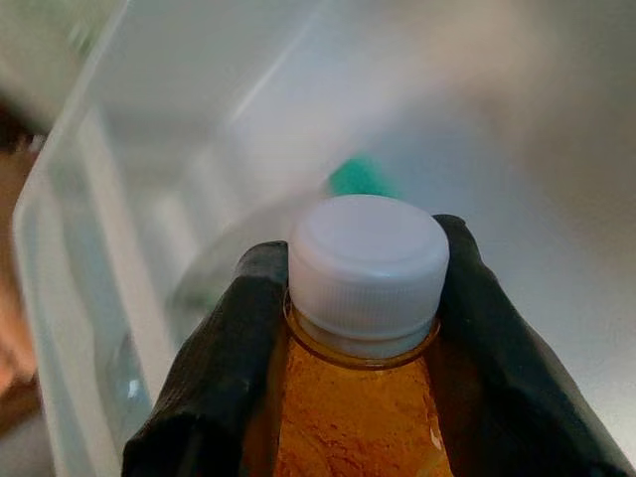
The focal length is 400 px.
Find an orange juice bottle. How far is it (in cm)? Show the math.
Pixel: (370, 253)
Endpoints: (292, 335), (433, 335)
Size in pixels = 433 - 292 = 141 px
Real size: about 2.4 cm
Distance = focal length * real size / size in pixels = 400 * 2.4 / 141 = 6.8 cm
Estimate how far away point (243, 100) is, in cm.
23.4
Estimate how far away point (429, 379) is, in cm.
7.2
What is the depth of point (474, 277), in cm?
6.9
